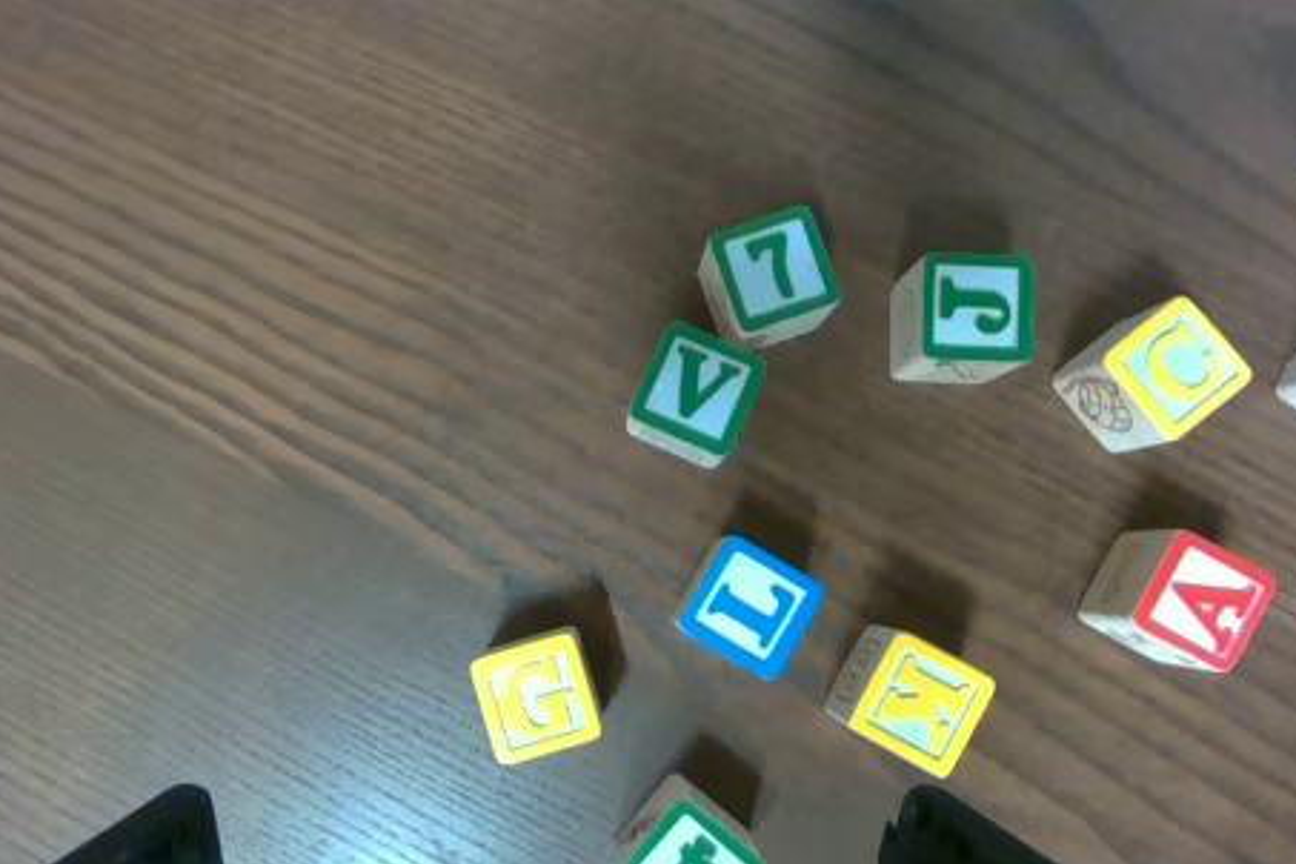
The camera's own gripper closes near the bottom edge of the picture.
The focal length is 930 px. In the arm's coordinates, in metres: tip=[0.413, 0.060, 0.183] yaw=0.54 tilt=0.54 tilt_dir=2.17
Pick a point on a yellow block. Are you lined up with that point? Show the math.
Yellow block: pixel (533, 688)
Going straight down, the gripper lands at: (561, 685)
Offset right in the image ≈ -0.008 m
Offset up in the image ≈ -0.001 m
Image right, in the arm's axes = (cos(yaw), sin(yaw)) = (cos(0.54), sin(0.54)) = (0.858, 0.514)
Image up, in the arm's axes = (-sin(yaw), cos(yaw)) = (-0.514, 0.858)
Move = offset right * image right + offset up * image up = -0.008 * (0.858, 0.514) + (-0.001) * (-0.514, 0.858) = (-0.006, -0.005) m
New position = tip + move = (0.413, 0.060) + (-0.006, -0.005) = (0.407, 0.055) m
Distance to move = sqrt((-0.006)^2 + (-0.005)^2) = 0.008 m
Lined up (within 0.02 m)? 0.008 < 0.02, so yes
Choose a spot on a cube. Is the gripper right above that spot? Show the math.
Cube: pixel (762, 270)
Going straight down, the gripper lands at: (561, 685)
Offset right in the image ≈ 0.056 m
Offset up in the image ≈ 0.115 m
Image right, in the arm's axes = (cos(yaw), sin(yaw)) = (cos(0.54), sin(0.54)) = (0.858, 0.514)
Image up, in the arm's axes = (-sin(yaw), cos(yaw)) = (-0.514, 0.858)
Move = offset right * image right + offset up * image up = 0.056 * (0.858, 0.514) + 0.115 * (-0.514, 0.858) = (-0.011, 0.127) m
New position = tip + move = (0.413, 0.060) + (-0.011, 0.127) = (0.402, 0.187) m
Distance to move = sqrt((-0.011)^2 + 0.127^2) = 0.127 m
Lined up (within 0.02 m)? 0.127 >= 0.02, so no
